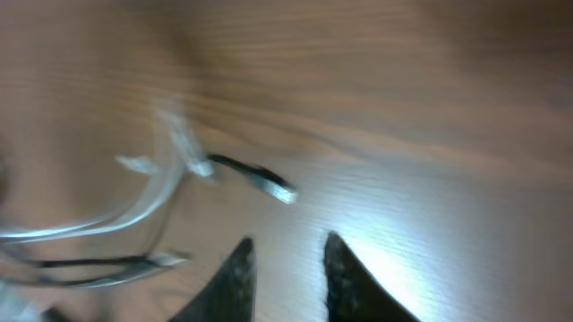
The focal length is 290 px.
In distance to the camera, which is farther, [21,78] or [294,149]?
[21,78]

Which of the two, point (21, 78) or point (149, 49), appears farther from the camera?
point (21, 78)

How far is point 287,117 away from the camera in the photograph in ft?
0.768

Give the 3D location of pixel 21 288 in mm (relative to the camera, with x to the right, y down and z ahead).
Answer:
(-639, 313, 701)

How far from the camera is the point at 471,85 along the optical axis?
0.167 meters

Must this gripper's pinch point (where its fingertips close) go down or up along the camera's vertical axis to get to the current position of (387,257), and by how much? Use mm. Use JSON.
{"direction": "down", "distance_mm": 36}

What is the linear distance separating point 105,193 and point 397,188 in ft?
1.294

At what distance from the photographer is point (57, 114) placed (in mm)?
443

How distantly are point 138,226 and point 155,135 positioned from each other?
134 mm

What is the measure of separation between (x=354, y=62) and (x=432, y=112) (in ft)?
0.199

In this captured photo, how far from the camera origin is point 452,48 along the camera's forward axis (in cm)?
16.8

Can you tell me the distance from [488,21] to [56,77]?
52.3 centimetres

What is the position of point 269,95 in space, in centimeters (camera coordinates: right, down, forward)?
(-1.1, -5.3, 23.9)

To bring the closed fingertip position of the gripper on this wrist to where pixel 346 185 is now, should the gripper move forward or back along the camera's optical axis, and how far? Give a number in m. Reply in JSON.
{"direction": "forward", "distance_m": 0.123}

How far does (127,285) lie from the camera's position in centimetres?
42.4

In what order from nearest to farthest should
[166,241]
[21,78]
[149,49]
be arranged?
[149,49] < [166,241] < [21,78]

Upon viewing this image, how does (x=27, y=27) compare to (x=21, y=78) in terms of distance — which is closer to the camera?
(x=27, y=27)

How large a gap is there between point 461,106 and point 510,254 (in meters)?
0.093

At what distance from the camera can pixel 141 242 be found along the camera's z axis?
0.382 meters

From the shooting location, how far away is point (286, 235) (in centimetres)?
25.5

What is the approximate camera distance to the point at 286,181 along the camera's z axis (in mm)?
245

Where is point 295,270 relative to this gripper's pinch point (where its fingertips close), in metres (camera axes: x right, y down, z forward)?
(0.011, 0.063, 0.162)

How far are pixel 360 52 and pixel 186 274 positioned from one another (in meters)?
0.304

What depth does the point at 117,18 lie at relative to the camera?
0.326 meters

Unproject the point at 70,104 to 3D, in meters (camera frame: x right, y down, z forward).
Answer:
(-0.310, -0.081, 0.417)

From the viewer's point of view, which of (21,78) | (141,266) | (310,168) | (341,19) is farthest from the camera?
(21,78)

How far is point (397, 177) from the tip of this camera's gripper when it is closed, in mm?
131
